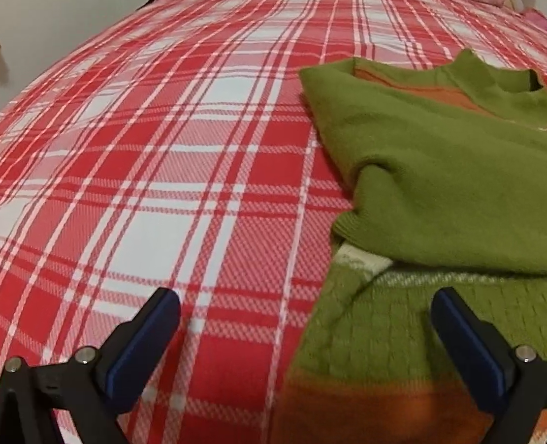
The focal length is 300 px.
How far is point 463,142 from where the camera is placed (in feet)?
0.484

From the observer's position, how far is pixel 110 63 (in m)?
0.375

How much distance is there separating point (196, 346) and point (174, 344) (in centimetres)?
1.1

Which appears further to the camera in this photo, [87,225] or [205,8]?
[205,8]

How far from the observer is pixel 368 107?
0.547 feet

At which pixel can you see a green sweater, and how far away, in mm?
[484, 189], 132 mm

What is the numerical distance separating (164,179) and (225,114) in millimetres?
78

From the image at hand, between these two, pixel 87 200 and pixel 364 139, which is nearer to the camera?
pixel 364 139

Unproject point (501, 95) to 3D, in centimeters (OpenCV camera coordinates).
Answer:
(22.4, -12.5, 21.5)

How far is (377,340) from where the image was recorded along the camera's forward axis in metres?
0.111

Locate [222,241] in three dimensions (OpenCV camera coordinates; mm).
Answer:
(-27, 11, 159)

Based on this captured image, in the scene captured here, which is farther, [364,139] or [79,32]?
[79,32]

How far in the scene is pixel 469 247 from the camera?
0.117 m

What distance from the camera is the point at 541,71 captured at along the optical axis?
0.970 ft

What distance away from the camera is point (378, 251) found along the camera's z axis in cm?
12.5

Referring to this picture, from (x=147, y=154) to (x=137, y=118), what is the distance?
0.064 metres

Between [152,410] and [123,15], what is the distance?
2204 millimetres

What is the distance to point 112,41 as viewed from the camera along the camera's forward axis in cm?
49.5
